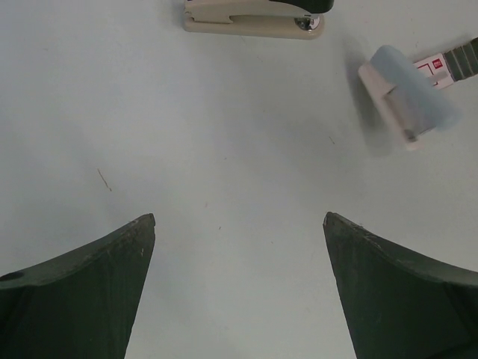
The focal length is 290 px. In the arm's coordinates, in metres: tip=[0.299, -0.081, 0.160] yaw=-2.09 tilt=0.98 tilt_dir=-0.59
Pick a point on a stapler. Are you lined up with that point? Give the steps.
Stapler: pixel (254, 16)
Going straight down, the gripper lands at: (226, 213)
Gap right in the image: about 0.030 m
Gap up in the image: about 0.206 m
Image right, in the arm's axes = (cos(yaw), sin(yaw)) = (cos(-2.09), sin(-2.09)) = (-0.496, -0.868)
Image up, in the arm's axes = (-sin(yaw), cos(yaw)) = (0.868, -0.496)
Move = gap right * image right + gap up * image up = 0.030 * (-0.496, -0.868) + 0.206 * (0.868, -0.496) = (0.164, -0.128) m
Goal = tip + move = (0.299, -0.081) + (0.164, -0.128) = (0.463, -0.209) m
Length of the move = sqrt(0.164^2 + (-0.128)^2) = 0.208 m
Lined up (within 0.02 m)? 0.208 >= 0.02, so no
